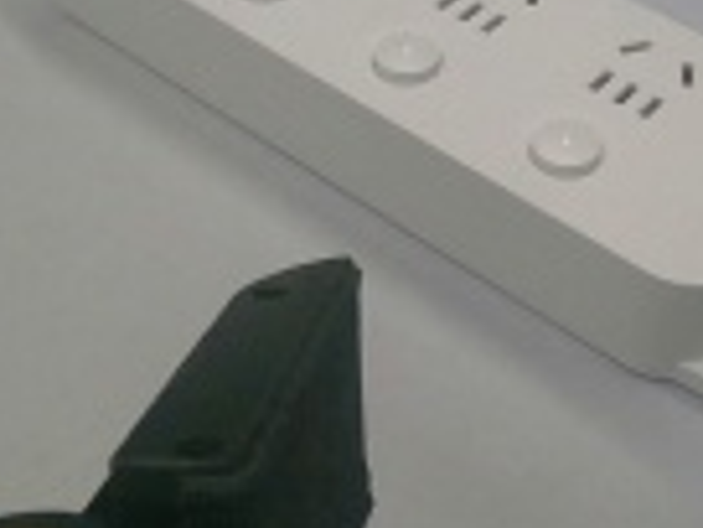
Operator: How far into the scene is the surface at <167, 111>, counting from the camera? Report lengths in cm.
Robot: 28.1 cm.
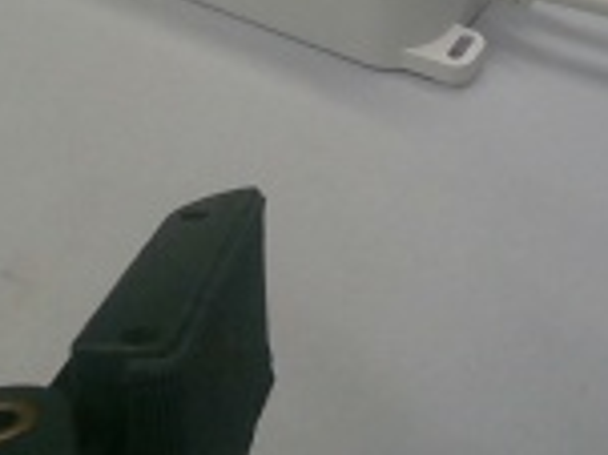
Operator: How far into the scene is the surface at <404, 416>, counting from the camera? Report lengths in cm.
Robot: 17.0 cm.
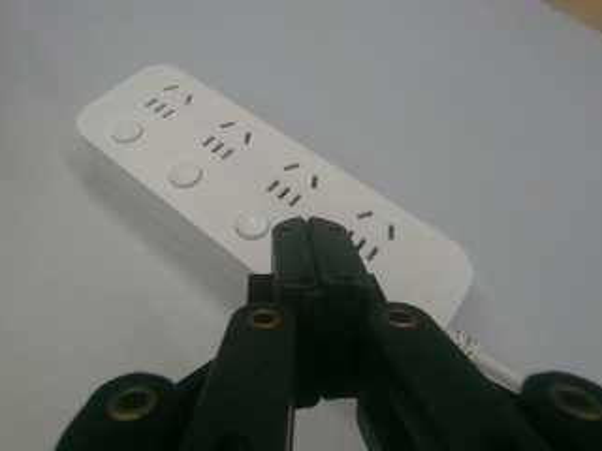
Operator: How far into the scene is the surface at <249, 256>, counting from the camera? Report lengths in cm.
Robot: 17.3 cm.
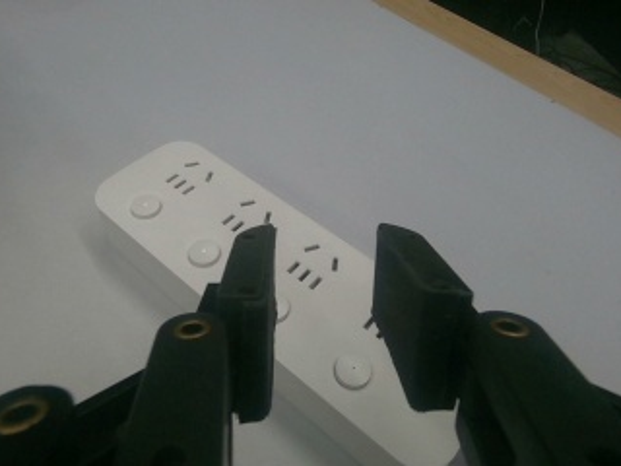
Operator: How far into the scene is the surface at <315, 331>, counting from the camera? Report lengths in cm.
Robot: 17.8 cm.
